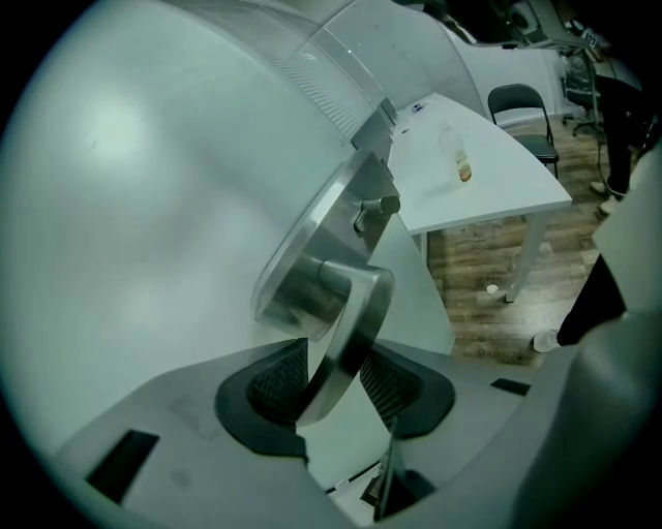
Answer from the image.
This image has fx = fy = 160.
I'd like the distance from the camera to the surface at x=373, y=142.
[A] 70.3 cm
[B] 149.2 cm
A
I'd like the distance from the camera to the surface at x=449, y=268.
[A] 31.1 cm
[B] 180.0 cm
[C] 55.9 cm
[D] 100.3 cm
D
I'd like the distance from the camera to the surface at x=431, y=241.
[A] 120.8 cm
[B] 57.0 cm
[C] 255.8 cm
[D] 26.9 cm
A
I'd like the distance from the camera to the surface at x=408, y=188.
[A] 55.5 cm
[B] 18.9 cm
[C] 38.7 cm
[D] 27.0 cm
A
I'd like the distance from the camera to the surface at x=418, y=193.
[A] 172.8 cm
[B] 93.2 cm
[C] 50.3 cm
C
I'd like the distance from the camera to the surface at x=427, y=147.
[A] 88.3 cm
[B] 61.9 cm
B
